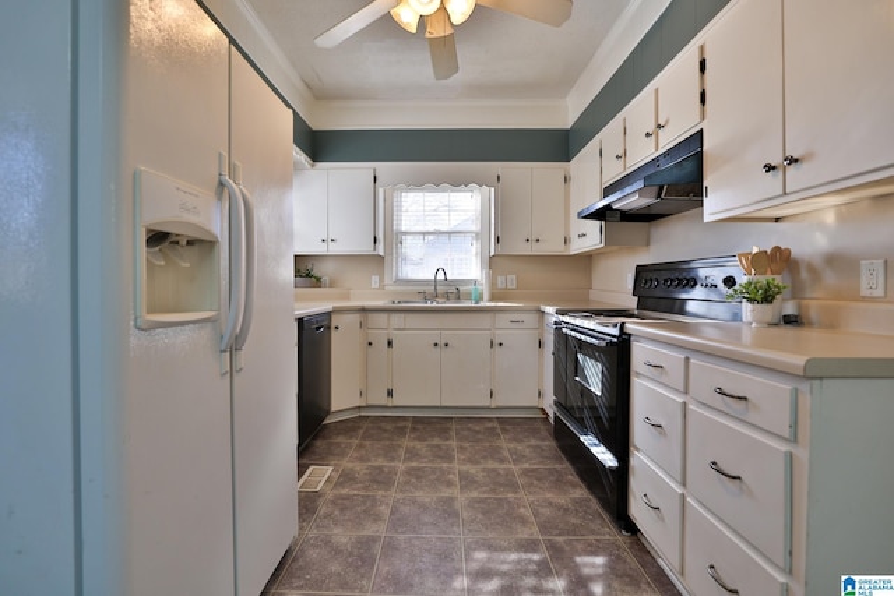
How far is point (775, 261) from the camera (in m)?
1.445
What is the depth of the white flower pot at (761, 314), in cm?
143.4
